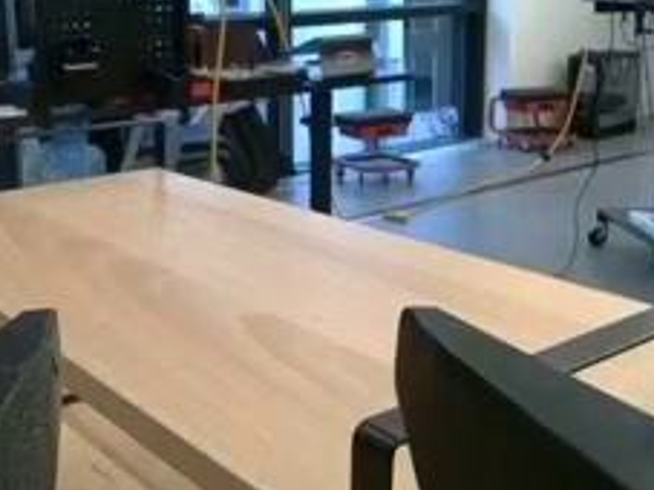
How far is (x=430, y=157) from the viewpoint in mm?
5144

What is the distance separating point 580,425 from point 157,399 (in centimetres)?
21.5

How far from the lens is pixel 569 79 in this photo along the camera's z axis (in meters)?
4.953

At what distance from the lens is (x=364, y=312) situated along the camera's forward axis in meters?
0.360

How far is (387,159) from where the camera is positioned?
15.983 feet

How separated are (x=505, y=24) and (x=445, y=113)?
1.907ft

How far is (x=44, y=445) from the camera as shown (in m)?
0.090

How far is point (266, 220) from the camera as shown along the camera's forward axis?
484mm

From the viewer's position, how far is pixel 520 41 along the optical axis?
4.786m

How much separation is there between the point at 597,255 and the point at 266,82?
5.140ft

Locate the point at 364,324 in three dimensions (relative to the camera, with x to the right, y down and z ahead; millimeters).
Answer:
(12, 28, 347)

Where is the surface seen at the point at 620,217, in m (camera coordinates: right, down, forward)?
(1.098, -0.114, 3.834)

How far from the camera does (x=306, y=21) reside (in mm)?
4289

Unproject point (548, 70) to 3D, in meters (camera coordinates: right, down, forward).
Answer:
(1.080, -0.880, 4.892)

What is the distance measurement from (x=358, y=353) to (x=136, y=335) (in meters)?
0.078

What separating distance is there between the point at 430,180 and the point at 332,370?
4531mm

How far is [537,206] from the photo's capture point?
4.407 m
